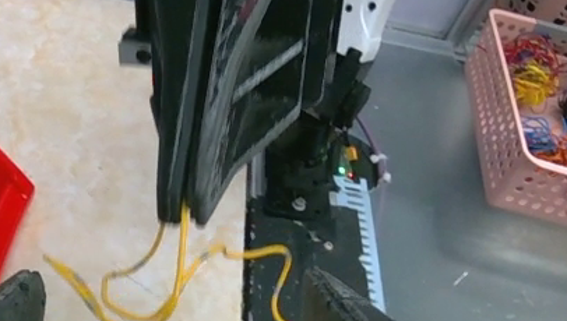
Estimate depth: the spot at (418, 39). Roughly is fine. The spot at (418, 39) is at a depth of 93 centimetres.
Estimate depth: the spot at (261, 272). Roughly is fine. The spot at (261, 272) is at a depth of 56 centimetres.
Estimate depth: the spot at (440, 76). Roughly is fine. The spot at (440, 76) is at a depth of 89 centimetres.
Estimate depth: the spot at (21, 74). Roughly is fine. The spot at (21, 74) is at a depth of 65 centimetres.
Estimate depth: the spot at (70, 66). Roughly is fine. The spot at (70, 66) is at a depth of 68 centimetres.
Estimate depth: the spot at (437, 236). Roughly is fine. The spot at (437, 236) is at a depth of 66 centimetres.
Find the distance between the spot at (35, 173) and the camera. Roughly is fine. The distance from the camera to the spot at (35, 173) comes out to 56 centimetres.
